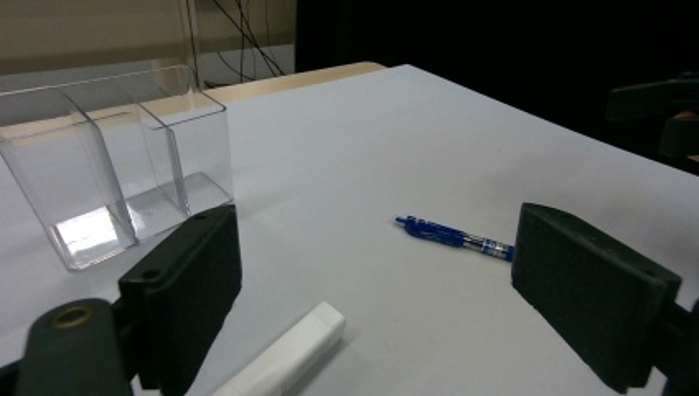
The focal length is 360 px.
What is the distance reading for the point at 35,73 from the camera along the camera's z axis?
4.060 ft

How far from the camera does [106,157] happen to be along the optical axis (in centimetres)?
21.3

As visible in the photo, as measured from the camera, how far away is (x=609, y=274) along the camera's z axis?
6.9 cm

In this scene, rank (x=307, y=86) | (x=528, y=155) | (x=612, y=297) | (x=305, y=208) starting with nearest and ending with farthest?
(x=612, y=297) → (x=305, y=208) → (x=528, y=155) → (x=307, y=86)

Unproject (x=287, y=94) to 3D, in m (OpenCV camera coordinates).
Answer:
(-0.088, -0.148, 0.512)

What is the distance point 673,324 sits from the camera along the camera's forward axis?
6.3 centimetres

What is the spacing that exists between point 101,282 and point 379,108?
15.55 inches

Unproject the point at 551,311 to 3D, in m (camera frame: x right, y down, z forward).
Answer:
(0.048, 0.026, 0.084)

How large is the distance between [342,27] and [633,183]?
4.183 feet

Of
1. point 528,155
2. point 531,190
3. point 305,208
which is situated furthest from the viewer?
point 528,155

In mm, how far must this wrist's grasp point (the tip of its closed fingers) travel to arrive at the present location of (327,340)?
118

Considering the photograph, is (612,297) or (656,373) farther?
(656,373)

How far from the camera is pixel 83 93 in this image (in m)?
0.237

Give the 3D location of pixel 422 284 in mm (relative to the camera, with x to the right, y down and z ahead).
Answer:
(54, 63, 264)

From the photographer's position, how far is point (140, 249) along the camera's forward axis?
0.258m

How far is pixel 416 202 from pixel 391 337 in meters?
0.150

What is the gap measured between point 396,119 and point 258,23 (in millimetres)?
1554

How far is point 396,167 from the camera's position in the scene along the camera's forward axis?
0.389 m

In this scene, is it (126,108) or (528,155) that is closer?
(126,108)

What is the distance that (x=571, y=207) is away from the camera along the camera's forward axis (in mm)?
369

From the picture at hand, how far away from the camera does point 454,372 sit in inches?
8.40

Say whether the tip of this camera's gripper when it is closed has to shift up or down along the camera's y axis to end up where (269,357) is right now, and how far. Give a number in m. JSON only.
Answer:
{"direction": "down", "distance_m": 0.075}

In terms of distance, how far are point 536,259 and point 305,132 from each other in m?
0.367

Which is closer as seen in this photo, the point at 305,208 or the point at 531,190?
the point at 305,208

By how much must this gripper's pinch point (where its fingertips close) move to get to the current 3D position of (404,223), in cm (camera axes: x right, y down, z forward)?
(3.8, 1.4, 19.3)

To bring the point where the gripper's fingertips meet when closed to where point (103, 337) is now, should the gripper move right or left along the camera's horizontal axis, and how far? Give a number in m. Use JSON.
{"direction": "left", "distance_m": 0.046}
